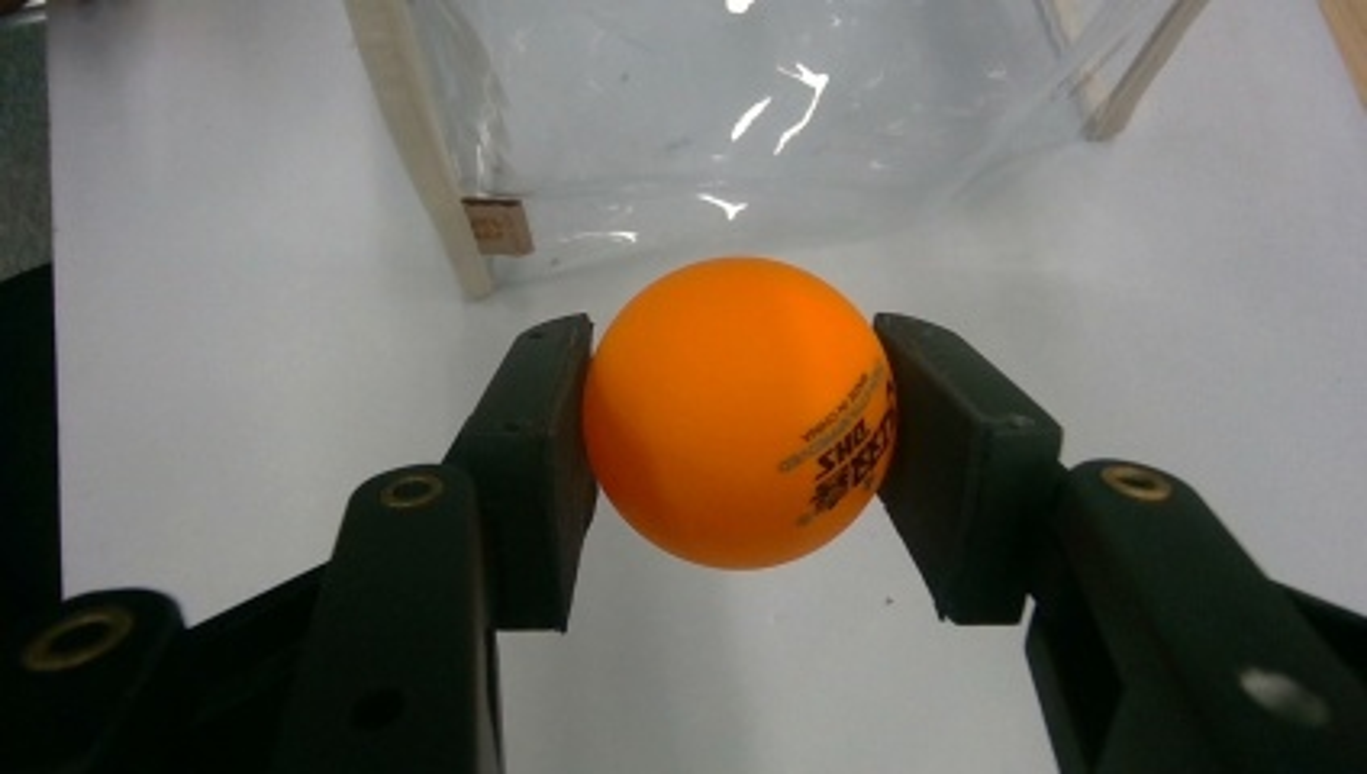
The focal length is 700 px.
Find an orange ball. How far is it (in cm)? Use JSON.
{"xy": [739, 414], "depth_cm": 8.5}
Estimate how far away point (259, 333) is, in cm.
26.3
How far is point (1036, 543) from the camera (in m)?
0.079
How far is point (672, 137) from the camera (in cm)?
26.7
